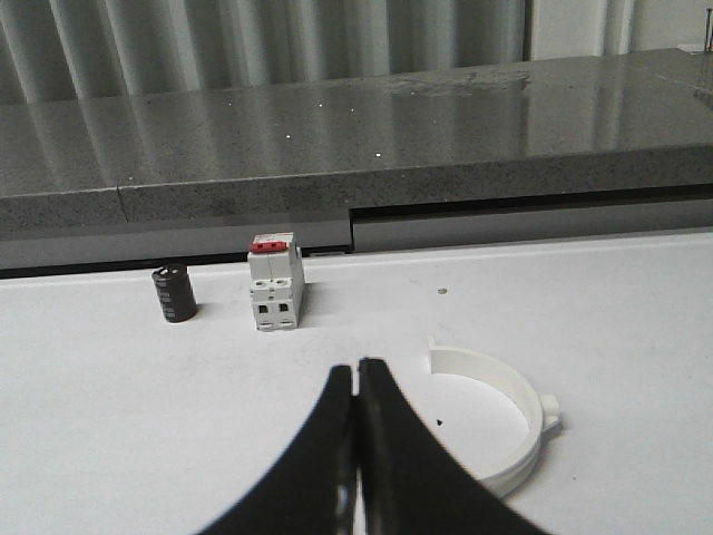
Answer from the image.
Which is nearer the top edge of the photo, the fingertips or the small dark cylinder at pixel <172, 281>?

the small dark cylinder at pixel <172, 281>

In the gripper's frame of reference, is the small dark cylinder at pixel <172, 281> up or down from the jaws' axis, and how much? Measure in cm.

down 12.0 centimeters

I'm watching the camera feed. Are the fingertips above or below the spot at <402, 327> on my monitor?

below

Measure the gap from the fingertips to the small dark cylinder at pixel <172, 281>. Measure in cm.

39.9 centimeters

